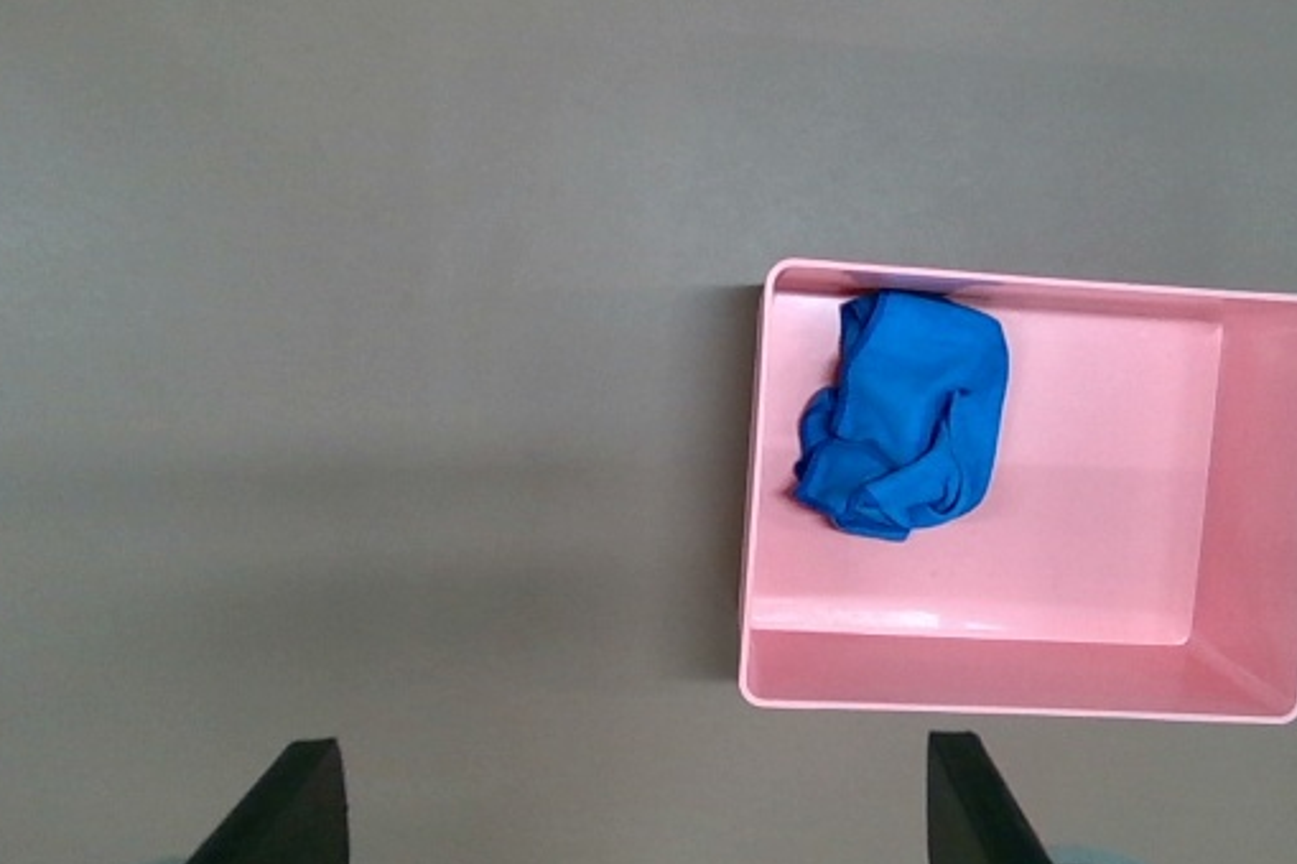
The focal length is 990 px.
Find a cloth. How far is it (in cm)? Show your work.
Location: (895, 439)
Endpoints: (881, 538), (921, 297)
Apparent span = sqrt((921 - 881)^2 + (538 - 297)^2) = 244 px
Real span ≈ 14.8 cm
Depth = focal length * real span / apparent span = 990 * 14.8 / 244 = 60.0 cm
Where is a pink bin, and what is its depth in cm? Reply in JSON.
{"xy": [1130, 574], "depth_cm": 64.8}
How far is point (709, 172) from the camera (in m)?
0.61
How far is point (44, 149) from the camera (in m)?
0.59
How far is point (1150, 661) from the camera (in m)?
0.63
